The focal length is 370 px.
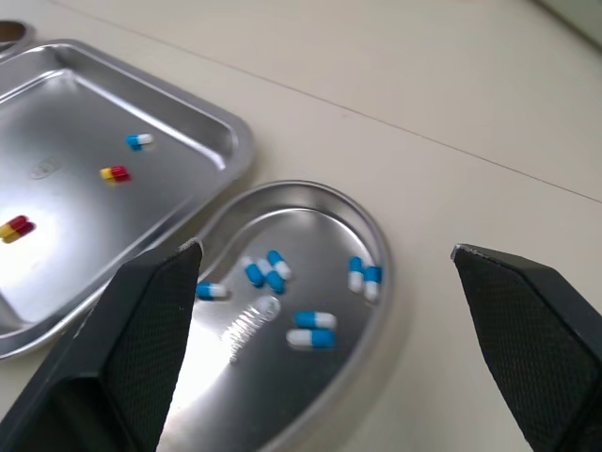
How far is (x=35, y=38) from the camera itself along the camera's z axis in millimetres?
428

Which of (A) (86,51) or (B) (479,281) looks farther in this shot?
(A) (86,51)

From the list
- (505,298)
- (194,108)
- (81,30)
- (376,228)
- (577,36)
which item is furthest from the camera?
(81,30)

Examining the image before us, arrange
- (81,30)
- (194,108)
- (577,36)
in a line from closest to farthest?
(194,108), (577,36), (81,30)

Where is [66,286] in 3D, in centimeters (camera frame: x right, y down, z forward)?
(-14.3, 3.6, 22.1)

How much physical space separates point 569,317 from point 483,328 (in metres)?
0.027

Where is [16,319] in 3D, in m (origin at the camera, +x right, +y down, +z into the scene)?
(-0.165, 0.053, 0.210)

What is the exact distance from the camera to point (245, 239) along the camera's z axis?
23.1 cm

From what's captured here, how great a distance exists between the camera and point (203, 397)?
178 millimetres

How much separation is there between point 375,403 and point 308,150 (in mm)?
173

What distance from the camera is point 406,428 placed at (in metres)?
0.152

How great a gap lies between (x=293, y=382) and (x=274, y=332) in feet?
0.093

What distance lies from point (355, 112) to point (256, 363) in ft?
0.653

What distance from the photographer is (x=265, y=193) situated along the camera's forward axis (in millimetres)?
225

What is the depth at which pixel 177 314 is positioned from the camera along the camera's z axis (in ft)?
0.261

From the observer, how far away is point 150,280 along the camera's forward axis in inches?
2.72

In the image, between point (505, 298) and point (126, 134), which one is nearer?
point (505, 298)

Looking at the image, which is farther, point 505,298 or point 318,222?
point 318,222

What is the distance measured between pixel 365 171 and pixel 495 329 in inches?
6.99

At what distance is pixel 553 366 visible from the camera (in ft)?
0.210

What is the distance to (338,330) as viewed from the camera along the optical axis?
189 mm

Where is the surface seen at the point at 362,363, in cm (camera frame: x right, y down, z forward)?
(2.7, 6.1, 16.5)

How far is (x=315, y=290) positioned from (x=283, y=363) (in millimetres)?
43
